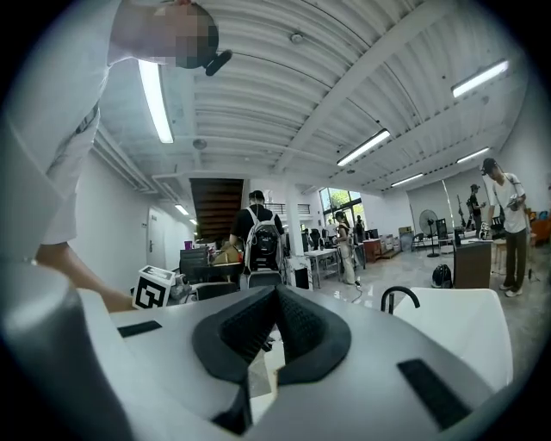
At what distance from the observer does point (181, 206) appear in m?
3.61

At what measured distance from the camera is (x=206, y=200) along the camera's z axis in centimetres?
315.8

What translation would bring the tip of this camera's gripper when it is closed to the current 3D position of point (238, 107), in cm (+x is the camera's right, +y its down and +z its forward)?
(-49.7, -157.1, 126.6)

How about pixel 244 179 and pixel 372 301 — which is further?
pixel 244 179

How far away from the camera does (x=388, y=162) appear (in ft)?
9.11

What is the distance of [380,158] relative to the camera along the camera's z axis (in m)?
2.64

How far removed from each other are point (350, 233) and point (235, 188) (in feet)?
9.60

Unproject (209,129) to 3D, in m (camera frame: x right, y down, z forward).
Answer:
(-1.038, -1.416, 1.640)

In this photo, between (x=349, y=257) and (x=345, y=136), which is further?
(x=349, y=257)

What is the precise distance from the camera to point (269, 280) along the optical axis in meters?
1.03

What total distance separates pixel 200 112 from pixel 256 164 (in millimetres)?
1629

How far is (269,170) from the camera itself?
2.94 m

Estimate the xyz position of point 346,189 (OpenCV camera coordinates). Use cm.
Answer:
(239.9, -109.6, 409.1)

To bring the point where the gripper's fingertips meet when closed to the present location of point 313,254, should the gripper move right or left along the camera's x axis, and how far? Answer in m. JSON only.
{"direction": "right", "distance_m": 0.827}

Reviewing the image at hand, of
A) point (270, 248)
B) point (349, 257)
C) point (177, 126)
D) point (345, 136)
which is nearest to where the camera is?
point (270, 248)

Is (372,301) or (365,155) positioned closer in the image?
(372,301)

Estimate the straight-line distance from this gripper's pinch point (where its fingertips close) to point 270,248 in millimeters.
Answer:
1055

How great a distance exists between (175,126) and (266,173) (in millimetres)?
1986

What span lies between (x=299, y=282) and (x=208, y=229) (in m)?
3.12

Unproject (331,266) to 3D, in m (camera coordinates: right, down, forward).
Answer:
(1.582, 1.309, 3.453)

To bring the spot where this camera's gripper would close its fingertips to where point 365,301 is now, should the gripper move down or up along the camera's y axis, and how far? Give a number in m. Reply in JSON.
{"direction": "down", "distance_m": 1.263}

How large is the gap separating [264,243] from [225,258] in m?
1.45

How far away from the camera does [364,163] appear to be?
2811mm

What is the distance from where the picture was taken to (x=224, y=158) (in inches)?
95.17

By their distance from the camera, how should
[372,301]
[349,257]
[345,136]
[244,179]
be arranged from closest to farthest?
[372,301]
[345,136]
[349,257]
[244,179]

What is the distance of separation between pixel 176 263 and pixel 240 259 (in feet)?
12.52

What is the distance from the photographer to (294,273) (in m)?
2.23
